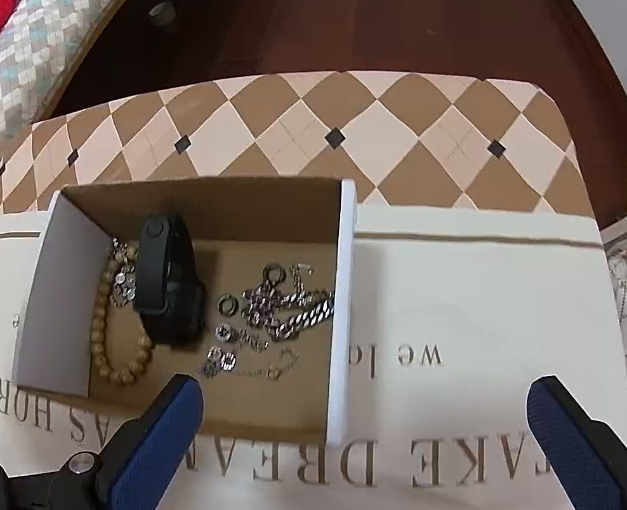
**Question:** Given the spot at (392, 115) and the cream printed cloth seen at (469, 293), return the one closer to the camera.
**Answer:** cream printed cloth seen at (469, 293)

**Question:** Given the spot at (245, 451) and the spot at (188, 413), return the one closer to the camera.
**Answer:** spot at (188, 413)

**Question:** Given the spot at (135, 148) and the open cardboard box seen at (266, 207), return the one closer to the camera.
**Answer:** open cardboard box seen at (266, 207)

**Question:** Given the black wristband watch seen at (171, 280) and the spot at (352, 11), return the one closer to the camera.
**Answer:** black wristband watch seen at (171, 280)

